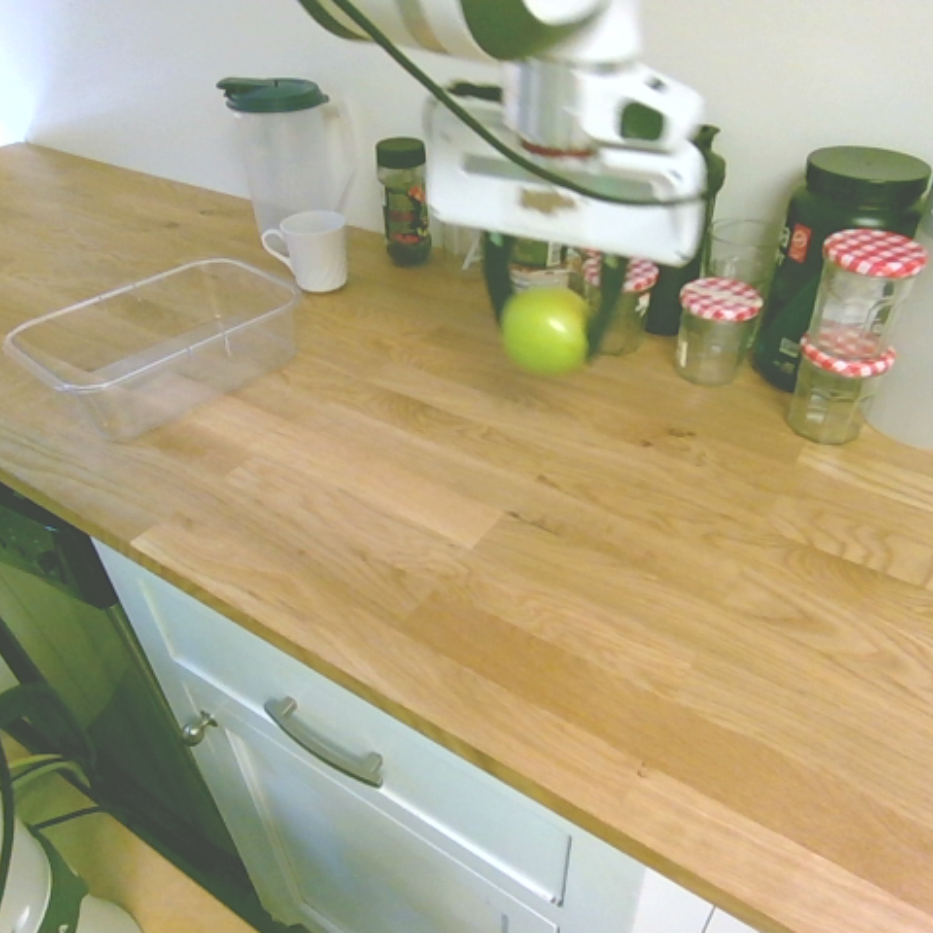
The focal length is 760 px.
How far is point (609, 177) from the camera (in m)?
0.519
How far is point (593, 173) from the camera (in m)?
0.522
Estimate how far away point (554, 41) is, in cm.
41.2
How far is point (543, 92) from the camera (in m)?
0.476
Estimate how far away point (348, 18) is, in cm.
44.4
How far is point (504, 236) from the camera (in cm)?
57.9
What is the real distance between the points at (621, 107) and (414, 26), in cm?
13.7
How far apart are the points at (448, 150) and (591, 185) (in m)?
0.109
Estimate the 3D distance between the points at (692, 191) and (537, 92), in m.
0.120
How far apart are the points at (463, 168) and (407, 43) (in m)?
0.123
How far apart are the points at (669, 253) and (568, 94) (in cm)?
12.6
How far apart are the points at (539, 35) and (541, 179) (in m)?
0.142
